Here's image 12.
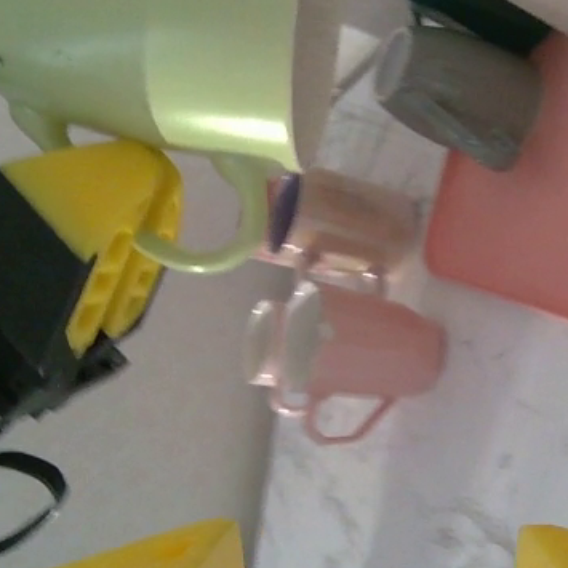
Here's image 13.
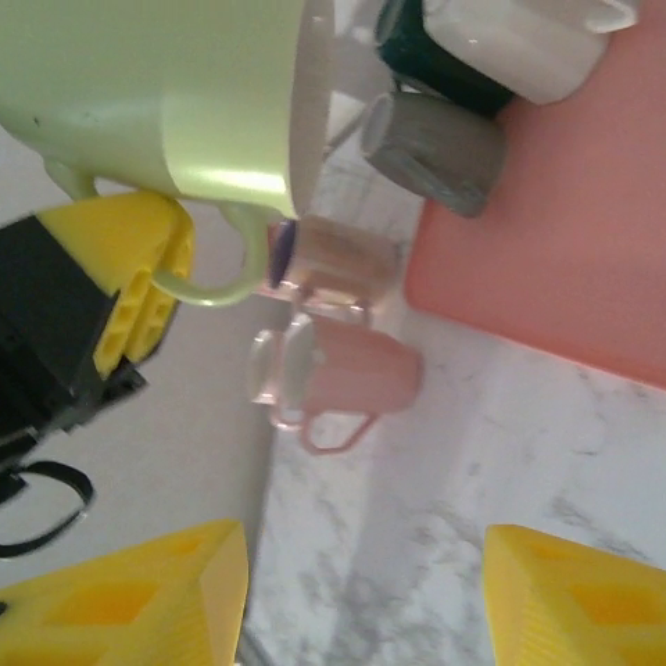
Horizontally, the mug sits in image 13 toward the right.
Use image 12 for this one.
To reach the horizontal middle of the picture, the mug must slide left.
